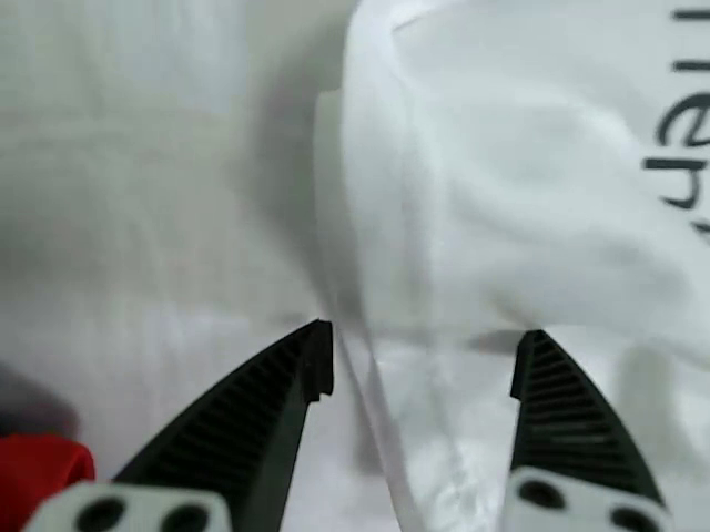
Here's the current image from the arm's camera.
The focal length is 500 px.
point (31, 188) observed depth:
4.8 in.
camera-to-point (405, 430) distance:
5.8 in.
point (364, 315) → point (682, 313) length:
3.1 in.
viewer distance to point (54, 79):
4.4 in.
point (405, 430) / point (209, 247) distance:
3.0 in.
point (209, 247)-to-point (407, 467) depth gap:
1.0 in.
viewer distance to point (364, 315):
5.2 in.
